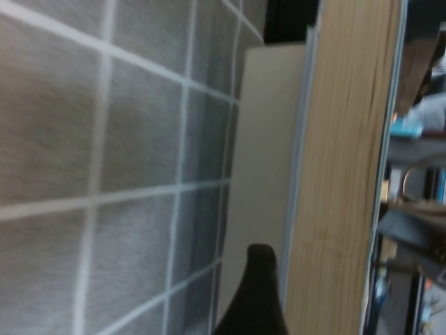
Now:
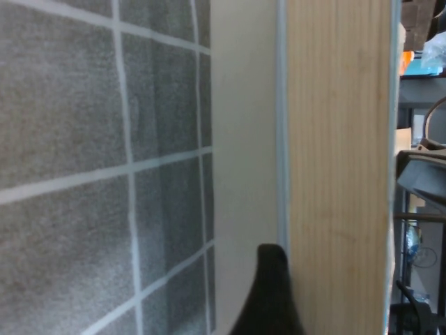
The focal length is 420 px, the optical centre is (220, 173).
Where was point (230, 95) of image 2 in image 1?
[247, 141]
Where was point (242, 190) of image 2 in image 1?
[249, 220]
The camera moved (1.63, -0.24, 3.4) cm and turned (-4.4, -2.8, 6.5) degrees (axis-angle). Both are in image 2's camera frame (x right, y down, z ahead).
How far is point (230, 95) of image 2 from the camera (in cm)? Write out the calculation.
In image 1: (247, 141)
Lens distortion: small
Without the rotation = (247, 141) rotated by (4.4, 2.8, -6.5) degrees = (262, 104)
Parallax in x = 262 - 230 = 32 px
Pixels from centre = 262 - 220 = 42 px
Depth = (focal length * move right - pixels from centre * move ahead) / parallax = (420 * 1.63 - 42 * 3.4) / 32 = (684.6 - 142.8) / 32 = 541.8 / 32 = 16.9 cm
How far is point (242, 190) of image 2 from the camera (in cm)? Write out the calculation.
In image 1: (249, 220)
Lens distortion: small
Without the rotation = (249, 220) rotated by (4.4, 2.8, -6.5) degrees = (273, 183)
Parallax in x = 273 - 242 = 31 px
Pixels from centre = 273 - 220 = 53 px
Depth = (focal length * move right - pixels from centre * move ahead) / parallax = (420 * 1.63 - 53 * 3.4) / 31 = (684.6 - 180.2) / 31 = 504.4 / 31 = 16.3 cm
